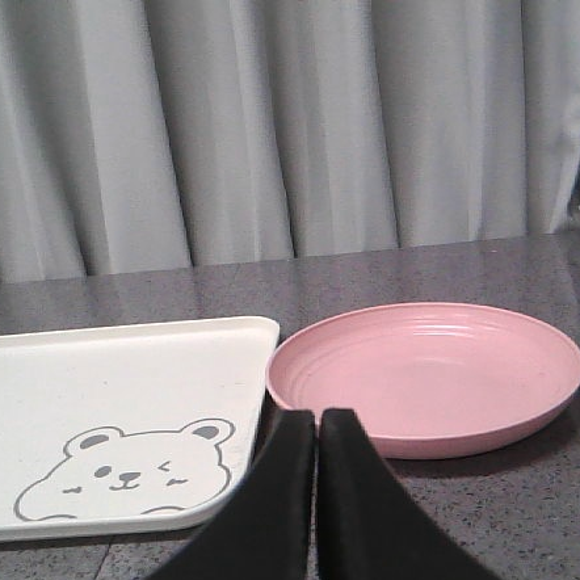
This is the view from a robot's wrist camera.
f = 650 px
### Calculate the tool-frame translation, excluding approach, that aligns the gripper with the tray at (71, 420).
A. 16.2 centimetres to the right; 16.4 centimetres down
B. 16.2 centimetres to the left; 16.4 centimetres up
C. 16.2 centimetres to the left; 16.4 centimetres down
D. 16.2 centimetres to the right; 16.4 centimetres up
C

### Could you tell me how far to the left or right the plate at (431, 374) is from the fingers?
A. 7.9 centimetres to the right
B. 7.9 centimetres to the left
A

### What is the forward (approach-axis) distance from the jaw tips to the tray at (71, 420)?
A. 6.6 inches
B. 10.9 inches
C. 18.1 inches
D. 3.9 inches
B

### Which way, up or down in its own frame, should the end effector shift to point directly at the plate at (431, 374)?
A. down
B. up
A

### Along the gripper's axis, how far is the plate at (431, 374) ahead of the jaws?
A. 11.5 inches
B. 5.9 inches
A

